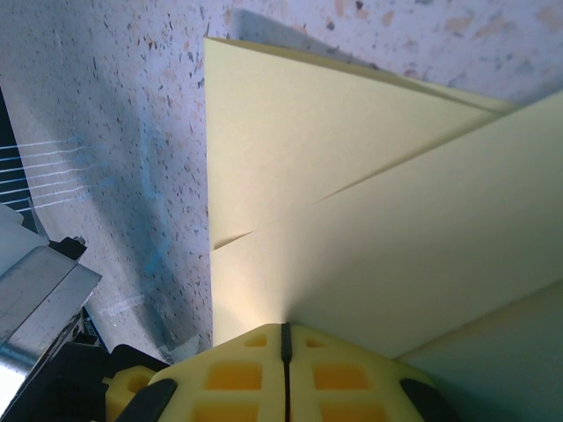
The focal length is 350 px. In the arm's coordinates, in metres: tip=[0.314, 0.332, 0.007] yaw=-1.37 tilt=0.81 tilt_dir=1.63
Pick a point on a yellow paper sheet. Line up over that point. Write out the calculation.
Yellow paper sheet: at (449, 236)
Spot straight below the gripper: (294, 337)
Gap right in the picture ~ 0.036 m
Gap up in the picture ~ 0.042 m
Picture right, in the arm's axes = (cos(yaw), sin(yaw)) = (cos(-1.37), sin(-1.37)) = (0.199, -0.980)
Picture up, in the arm's axes = (-sin(yaw), cos(yaw)) = (0.980, 0.199)
Move = gap right * picture right + gap up * picture up = 0.036 * (0.199, -0.980) + 0.042 * (0.980, 0.199) = (0.048, -0.027) m
Goal = tip + move = (0.314, 0.332) + (0.048, -0.027) = (0.362, 0.305) m
Distance to move = sqrt(0.048**2 + (-0.027)**2) = 0.055 m
Lined up to begin with (within 0.02 m)? 0.055 >= 0.02, so no
